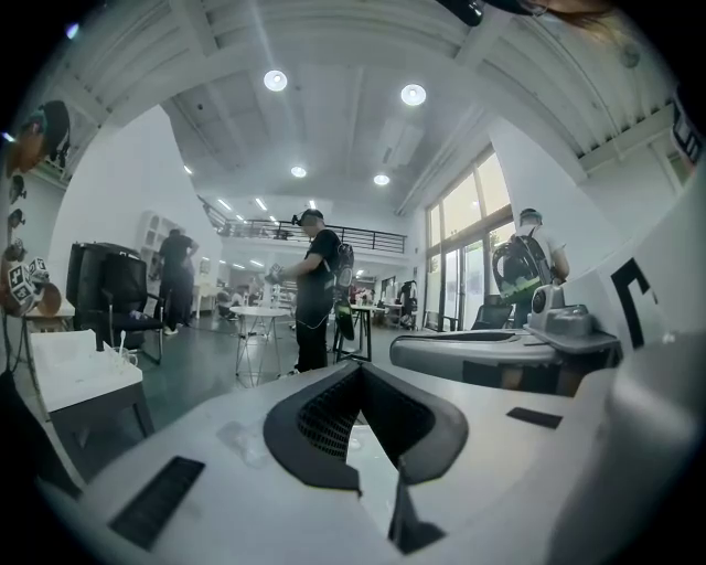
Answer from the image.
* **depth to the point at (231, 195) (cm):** 626.8
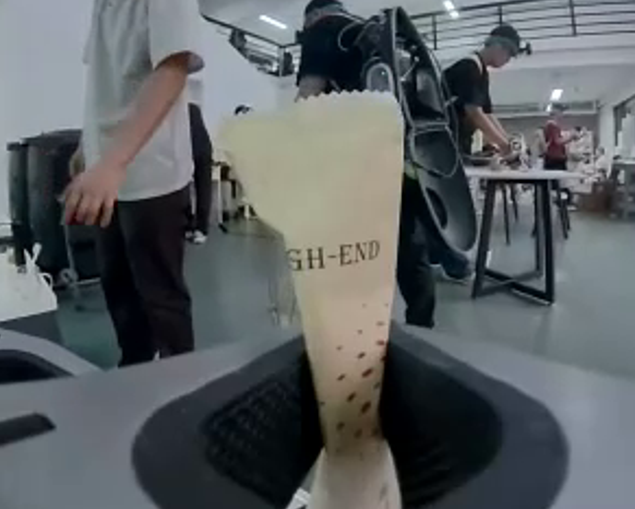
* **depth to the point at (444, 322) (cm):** 164.9
